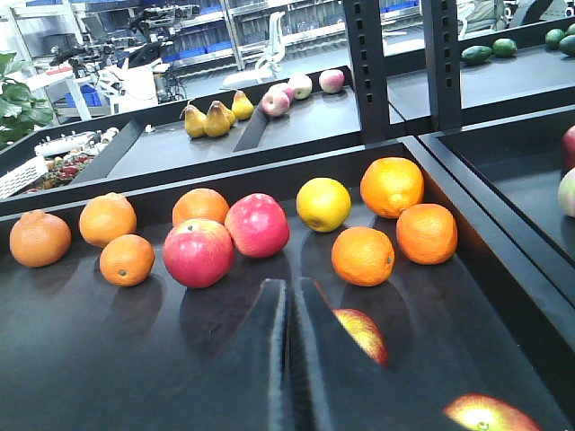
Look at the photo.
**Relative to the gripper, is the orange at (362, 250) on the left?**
No

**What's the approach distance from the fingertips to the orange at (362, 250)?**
0.359 m

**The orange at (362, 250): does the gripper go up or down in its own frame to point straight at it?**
Down

